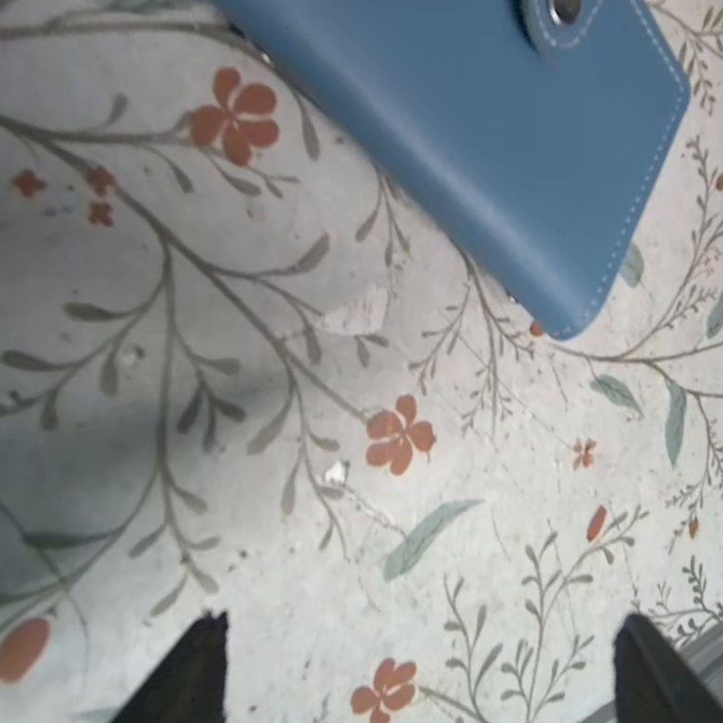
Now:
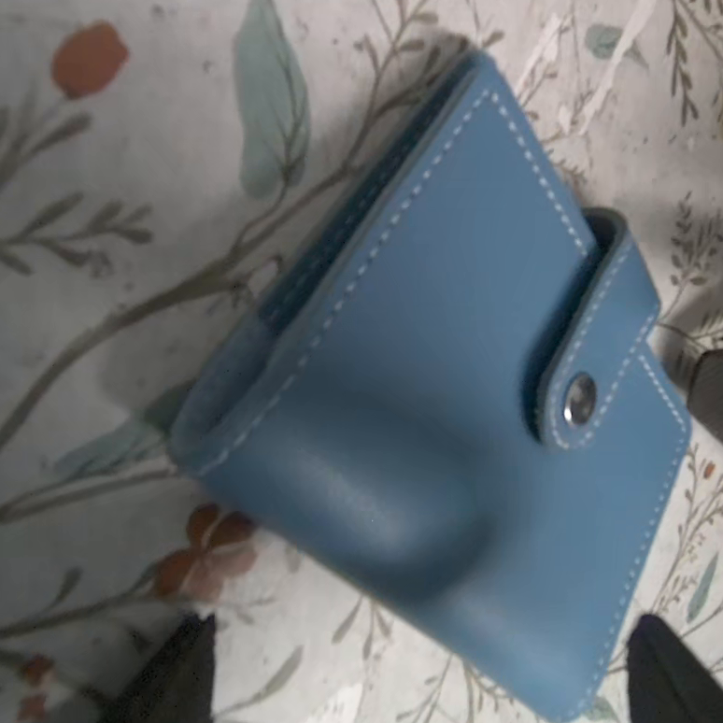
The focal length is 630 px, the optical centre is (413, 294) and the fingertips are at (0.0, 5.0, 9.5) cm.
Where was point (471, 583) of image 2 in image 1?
[464, 164]
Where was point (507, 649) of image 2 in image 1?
[506, 243]
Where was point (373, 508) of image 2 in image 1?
[363, 57]
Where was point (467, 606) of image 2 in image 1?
[463, 188]
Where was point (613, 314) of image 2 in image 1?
out of view
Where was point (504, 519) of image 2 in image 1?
[495, 106]
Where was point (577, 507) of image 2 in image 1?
[569, 116]
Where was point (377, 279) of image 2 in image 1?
out of view
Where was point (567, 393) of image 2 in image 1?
out of view
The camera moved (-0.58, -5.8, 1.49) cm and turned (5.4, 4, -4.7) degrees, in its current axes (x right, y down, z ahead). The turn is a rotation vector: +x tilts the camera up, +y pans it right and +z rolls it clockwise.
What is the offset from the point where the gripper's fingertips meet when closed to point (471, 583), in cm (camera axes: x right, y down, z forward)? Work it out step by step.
In image 1: (464, 164)
Lens distortion: small, but non-square pixels can throw off triangulation
Depth ≈ 10.1 cm
Right of the camera ≈ 0.9 cm
Down from the camera ≈ 4.3 cm
From the fingertips = (right, down, depth) − fingertips = (0.9, 4.3, 10.1) − (0.0, 5.0, 9.5) = (0.9, -0.7, 0.6) cm
Between the fingers? maybe
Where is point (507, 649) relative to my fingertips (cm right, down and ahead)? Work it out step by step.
In image 1: (506, 243)
Lens distortion: small, but non-square pixels can throw off triangulation
Depth ≈ 11.0 cm
Right of the camera ≈ 1.6 cm
Down from the camera ≈ 5.8 cm
From the fingertips = (right, down, depth) − fingertips = (1.6, 5.8, 11.0) − (0.0, 5.0, 9.5) = (1.6, 0.8, 1.5) cm
Between the fingers? maybe
